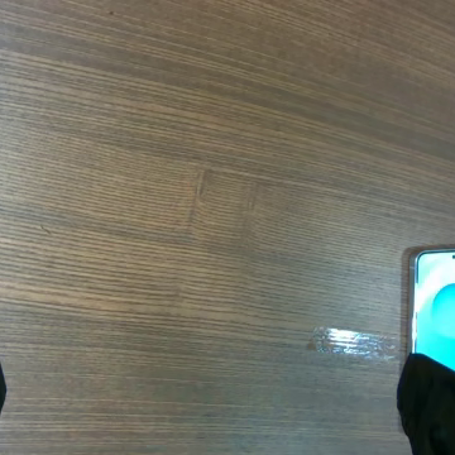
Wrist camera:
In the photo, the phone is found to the right of the gripper.
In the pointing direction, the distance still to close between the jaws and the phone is 186 mm.
